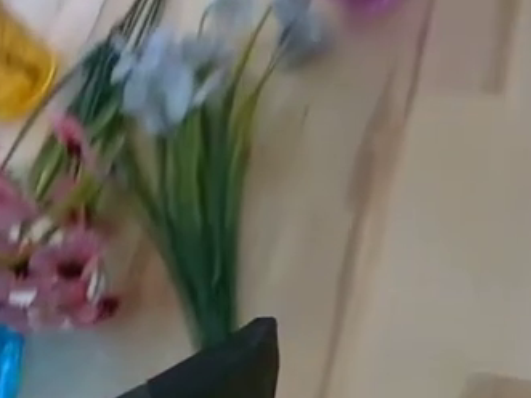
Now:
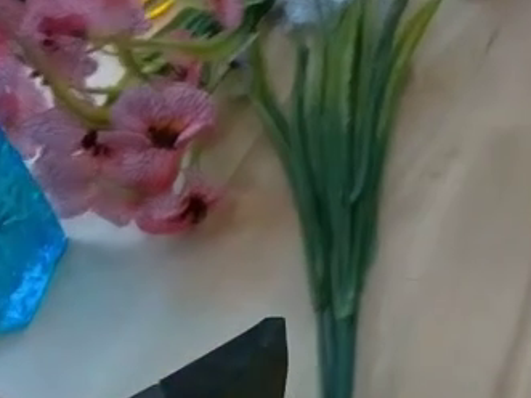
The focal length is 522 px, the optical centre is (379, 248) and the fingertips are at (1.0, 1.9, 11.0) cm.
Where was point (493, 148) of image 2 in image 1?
[305, 230]
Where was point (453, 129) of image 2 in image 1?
[278, 209]
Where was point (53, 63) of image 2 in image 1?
out of view
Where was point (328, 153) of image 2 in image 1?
[190, 248]
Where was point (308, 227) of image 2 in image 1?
[187, 311]
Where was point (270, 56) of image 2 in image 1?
[138, 146]
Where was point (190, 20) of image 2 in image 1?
[58, 152]
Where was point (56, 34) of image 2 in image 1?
out of view
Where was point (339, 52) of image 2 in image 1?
[187, 156]
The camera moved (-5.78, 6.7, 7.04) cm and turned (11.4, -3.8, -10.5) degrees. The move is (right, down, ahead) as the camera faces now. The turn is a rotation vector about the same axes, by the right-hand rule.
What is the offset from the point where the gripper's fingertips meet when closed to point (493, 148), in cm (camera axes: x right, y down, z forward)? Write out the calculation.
Match in image 1: (305, 230)
Lens distortion: small
Corrected for the turn = (305, 230) rotated by (-11.4, 3.8, 10.5) degrees = (334, 324)
Disparity in y = 324 − 148 = 176 px
Pixels from centre = 324 − 248 = 76 px
Depth = (focal length × move down − pixels from centre × move ahead) / disparity = (522 × 6.7 − 76 × 7.04) / 176 = (3497.4 − 535.04) / 176 = 2962.36 / 176 = 16.8 cm
Right of the camera = (x − centre x) × depth / focal length = (493 − 379) × 16.8 / 522 = 3.7 cm
Down from the camera = (y − centre y) × depth / focal length = (148 − 248) × 16.8 / 522 = -3.2 cm
From the fingertips = (right, down, depth) − fingertips = (3.7, -3.2, 16.8) − (1.0, 1.9, 11.0) = (2.7, -5.1, 5.8) cm
Would the fingertips close on that exact spot? no
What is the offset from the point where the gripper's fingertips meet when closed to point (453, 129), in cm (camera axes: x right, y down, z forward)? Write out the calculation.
Match in image 1: (278, 209)
Lens distortion: small
Corrected for the turn = (278, 209) rotated by (-11.4, 3.8, 10.5) degrees = (313, 298)
Disparity in y = 298 − 129 = 169 px
Pixels from centre = 298 − 248 = 50 px
Depth = (focal length × move down − pixels from centre × move ahead) / disparity = (522 × 6.7 − 50 × 7.04) / 169 = (3497.4 − 352) / 169 = 3145.4 / 169 = 18.6 cm
Right of the camera = (x − centre x) × depth / focal length = (453 − 379) × 18.6 / 522 = 2.6 cm
Down from the camera = (y − centre y) × depth / focal length = (129 − 248) × 18.6 / 522 = -4.2 cm
From the fingertips = (right, down, depth) − fingertips = (2.6, -4.2, 18.6) − (1.0, 1.9, 11.0) = (1.6, -6.1, 7.6) cm
Would the fingertips close on that exact spot? no
